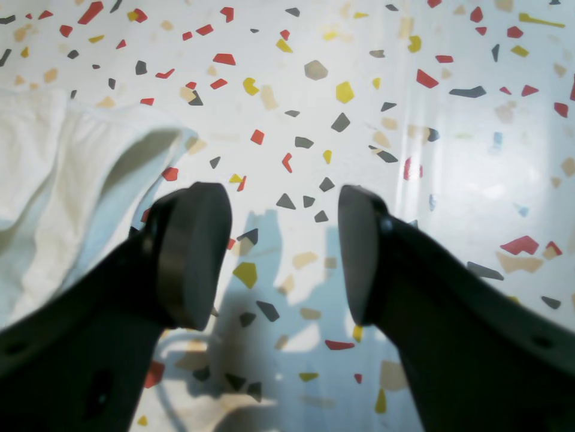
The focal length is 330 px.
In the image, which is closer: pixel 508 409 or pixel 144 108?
pixel 508 409

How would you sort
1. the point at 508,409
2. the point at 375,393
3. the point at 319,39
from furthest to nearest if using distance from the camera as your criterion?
the point at 319,39, the point at 375,393, the point at 508,409

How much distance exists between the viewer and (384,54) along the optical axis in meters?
0.205

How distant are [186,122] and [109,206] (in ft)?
0.211

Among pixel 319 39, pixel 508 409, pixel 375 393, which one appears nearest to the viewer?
pixel 508 409

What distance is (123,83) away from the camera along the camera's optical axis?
199 mm

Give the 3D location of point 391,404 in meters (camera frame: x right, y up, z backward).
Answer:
(0.047, -0.085, -0.149)

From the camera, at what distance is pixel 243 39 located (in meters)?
0.208

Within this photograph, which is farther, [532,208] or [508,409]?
[532,208]

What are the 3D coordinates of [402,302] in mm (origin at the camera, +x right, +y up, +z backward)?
(28, -21, -80)

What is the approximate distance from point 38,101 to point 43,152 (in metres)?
0.038

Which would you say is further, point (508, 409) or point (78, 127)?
point (78, 127)

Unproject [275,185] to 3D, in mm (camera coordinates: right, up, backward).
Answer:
(-7, 17, -180)

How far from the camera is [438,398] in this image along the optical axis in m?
0.071

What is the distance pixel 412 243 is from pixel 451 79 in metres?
0.166

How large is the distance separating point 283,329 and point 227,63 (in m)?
0.159

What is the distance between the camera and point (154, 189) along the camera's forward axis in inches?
7.03

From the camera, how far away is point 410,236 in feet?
0.265

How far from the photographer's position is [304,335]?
157mm

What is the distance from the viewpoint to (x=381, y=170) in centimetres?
18.3

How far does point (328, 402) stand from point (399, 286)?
9.7cm

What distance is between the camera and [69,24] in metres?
0.212

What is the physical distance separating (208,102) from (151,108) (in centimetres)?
3.4
